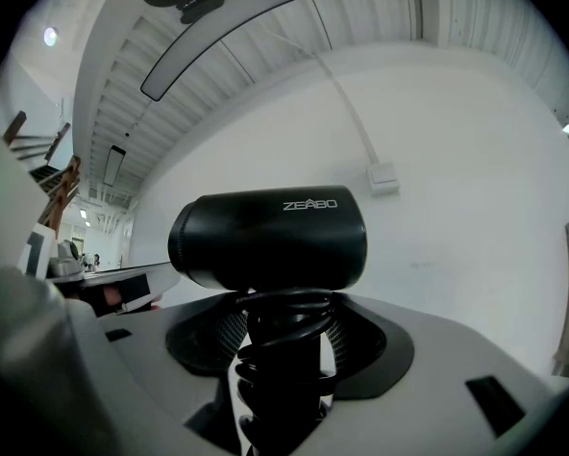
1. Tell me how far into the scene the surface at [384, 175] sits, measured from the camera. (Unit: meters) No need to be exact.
Depth: 0.36 meters.
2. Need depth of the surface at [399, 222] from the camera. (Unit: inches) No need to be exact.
Around 14 inches.
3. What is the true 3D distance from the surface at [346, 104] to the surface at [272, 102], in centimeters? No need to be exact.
Roughly 48 centimeters.
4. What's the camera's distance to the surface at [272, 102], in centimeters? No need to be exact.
73 centimeters from the camera.
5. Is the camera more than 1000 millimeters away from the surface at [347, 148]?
no
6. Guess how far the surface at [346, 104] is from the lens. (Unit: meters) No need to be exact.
0.50 meters from the camera.
